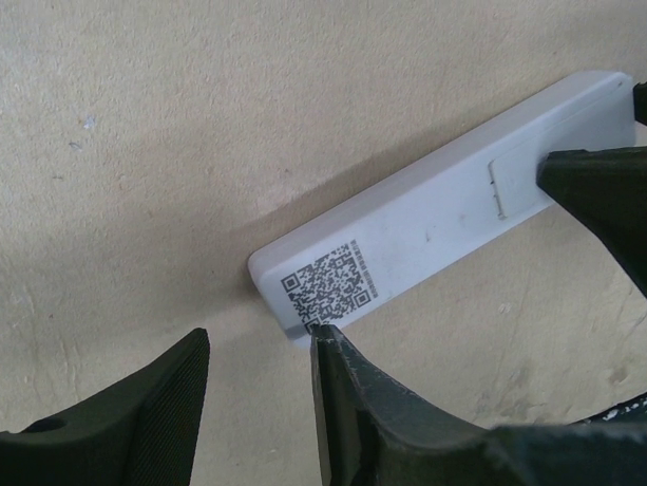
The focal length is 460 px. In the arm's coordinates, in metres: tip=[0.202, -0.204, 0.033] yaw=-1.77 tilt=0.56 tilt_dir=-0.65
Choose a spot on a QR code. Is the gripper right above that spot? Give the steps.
QR code: pixel (330, 287)
Where the gripper would land: (250, 300)
Gap right in the image ~ 0.023 m
Gap up in the image ~ 0.012 m
Image right, in the arm's axes = (cos(yaw), sin(yaw)) = (cos(-1.77), sin(-1.77)) = (-0.198, -0.980)
Image up, in the arm's axes = (-sin(yaw), cos(yaw)) = (0.980, -0.198)
Move = gap right * image right + gap up * image up = 0.023 * (-0.198, -0.980) + 0.012 * (0.980, -0.198) = (0.007, -0.025) m
Target = tip + move = (0.202, -0.204) + (0.007, -0.025) = (0.209, -0.229) m
Distance to move = sqrt(0.007**2 + (-0.025)**2) = 0.026 m
Lined up (within 0.02 m)? 0.026 >= 0.02, so no
